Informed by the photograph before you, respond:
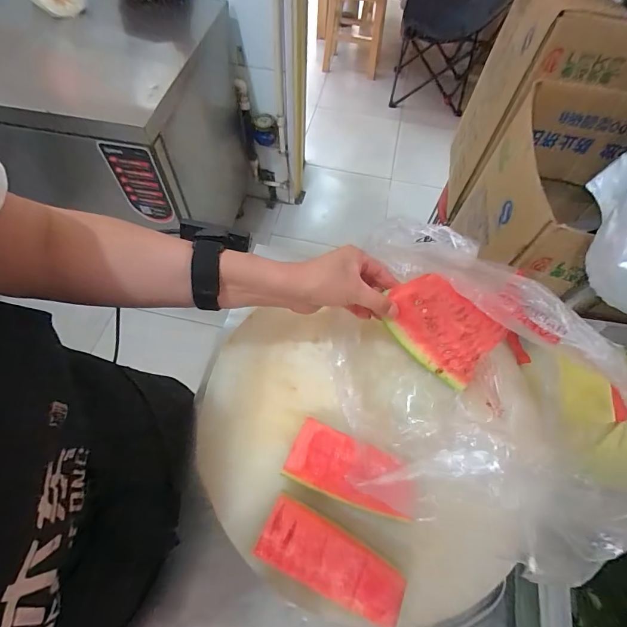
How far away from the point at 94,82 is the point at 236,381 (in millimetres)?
985

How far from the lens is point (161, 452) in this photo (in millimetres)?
386

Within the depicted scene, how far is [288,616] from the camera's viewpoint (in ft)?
1.399

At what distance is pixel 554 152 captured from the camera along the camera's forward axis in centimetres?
76.6

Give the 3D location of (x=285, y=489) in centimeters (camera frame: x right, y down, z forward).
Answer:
(-2.7, 17.4, 36.1)

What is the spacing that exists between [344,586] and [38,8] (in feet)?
5.084

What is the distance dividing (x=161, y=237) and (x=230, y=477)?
0.243 m

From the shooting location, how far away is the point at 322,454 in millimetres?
359

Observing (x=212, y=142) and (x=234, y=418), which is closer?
(x=234, y=418)

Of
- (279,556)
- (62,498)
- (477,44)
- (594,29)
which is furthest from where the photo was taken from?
(477,44)

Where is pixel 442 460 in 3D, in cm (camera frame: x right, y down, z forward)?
(9.9, 11.2, 27.9)

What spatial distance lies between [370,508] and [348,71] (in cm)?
256.4

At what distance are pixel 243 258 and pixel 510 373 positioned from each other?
1.104 ft

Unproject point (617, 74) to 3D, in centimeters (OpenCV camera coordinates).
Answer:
(53.3, -42.0, 64.1)

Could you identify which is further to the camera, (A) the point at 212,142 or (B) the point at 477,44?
(B) the point at 477,44

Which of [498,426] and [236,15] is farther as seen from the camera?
[236,15]

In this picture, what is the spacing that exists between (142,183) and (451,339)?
0.900 m

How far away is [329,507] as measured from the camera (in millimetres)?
359

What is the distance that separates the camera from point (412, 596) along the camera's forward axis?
0.331m

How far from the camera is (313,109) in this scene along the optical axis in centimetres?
215.3

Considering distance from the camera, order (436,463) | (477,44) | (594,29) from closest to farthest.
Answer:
(436,463)
(594,29)
(477,44)

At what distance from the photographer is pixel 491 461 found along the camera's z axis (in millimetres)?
262

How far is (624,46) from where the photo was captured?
613 mm
